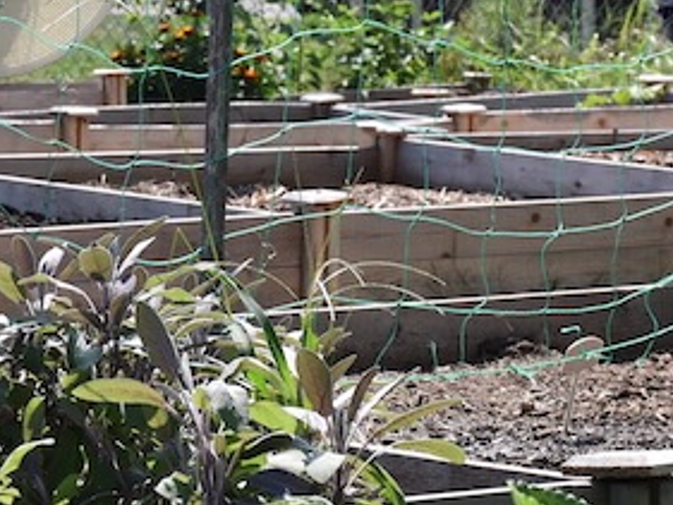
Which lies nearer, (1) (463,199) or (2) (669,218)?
(2) (669,218)

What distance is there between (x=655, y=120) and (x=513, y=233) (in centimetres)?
366

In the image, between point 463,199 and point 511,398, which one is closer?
point 511,398

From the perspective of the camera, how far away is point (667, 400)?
157 inches

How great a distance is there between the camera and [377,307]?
3.85m

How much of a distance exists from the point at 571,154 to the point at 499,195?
0.58 m

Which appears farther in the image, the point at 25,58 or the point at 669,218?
the point at 669,218

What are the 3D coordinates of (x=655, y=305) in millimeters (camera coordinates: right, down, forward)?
(611, 101, 4479)

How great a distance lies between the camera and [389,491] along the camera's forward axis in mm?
2016

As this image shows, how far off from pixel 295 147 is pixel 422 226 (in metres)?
2.68

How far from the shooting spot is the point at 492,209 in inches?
189

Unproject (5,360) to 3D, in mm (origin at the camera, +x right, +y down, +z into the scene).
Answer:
(-291, 95, 2013)

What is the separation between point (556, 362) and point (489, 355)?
23.5 inches

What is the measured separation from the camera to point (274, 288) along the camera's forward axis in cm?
473

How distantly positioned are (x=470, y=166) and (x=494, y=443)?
10.7 feet

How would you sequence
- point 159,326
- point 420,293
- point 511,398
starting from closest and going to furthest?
point 159,326, point 511,398, point 420,293

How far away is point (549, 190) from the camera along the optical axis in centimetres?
651

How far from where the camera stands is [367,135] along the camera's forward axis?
734cm

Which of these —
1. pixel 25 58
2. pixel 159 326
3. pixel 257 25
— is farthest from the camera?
pixel 257 25

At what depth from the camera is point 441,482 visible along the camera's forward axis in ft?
9.27

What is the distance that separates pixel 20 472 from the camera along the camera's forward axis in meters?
1.99

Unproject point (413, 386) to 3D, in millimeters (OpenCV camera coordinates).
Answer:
(132, 232, 4002)

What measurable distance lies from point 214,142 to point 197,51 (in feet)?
21.4
